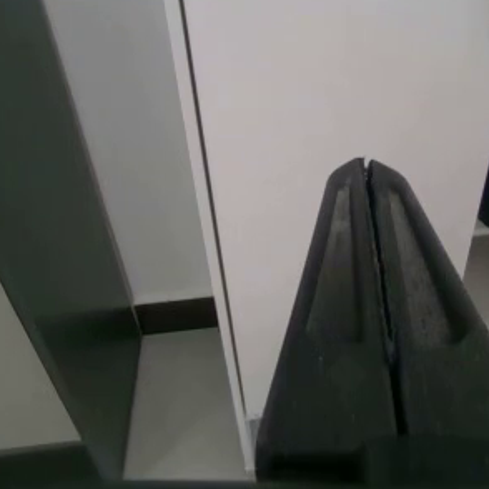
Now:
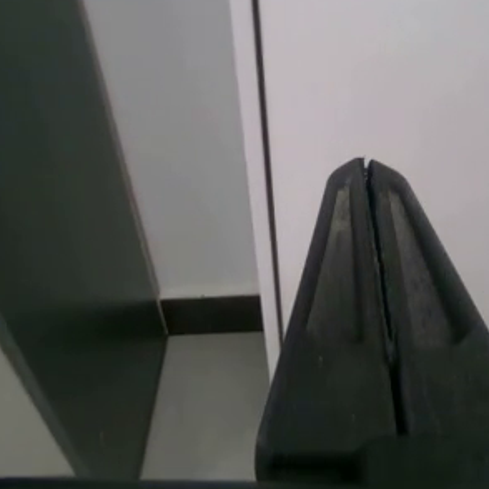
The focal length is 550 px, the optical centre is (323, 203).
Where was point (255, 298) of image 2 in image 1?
[210, 300]
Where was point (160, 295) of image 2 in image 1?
[134, 301]
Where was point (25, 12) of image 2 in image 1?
[31, 100]
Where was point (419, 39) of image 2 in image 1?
[303, 128]
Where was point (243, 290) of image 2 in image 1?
[200, 293]
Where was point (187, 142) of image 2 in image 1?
[151, 178]
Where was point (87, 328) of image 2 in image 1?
[82, 329]
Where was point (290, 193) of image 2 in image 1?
[229, 224]
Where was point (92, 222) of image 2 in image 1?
[81, 247]
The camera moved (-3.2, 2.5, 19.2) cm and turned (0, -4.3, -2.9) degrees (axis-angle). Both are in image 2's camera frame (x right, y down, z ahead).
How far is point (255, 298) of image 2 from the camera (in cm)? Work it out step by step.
Match in image 1: (210, 300)
Lens distortion: small
Corrected for the turn = (210, 300) rotated by (0, 4.3, 2.9) degrees = (248, 294)
Shift in x = 248 − 255 = -7 px, too small to triangulate
Estimated depth ≈ 82.9 cm
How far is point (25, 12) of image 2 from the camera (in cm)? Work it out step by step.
Match in image 1: (31, 100)
Lens distortion: small
Corrected for the turn = (31, 100) rotated by (0, 4.3, 2.9) degrees = (87, 91)
Shift in y = 91 − 12 = 79 px
Pixels from centre = 91 − 203 = -112 px
Depth = (focal length × move down − pixels from centre × move ahead) / shift = (550 × 2.5 − (-112) × 19.2) / 79 = (1375 − (-2150.4)) / 79 = 3525.4 / 79 = 44.6 cm
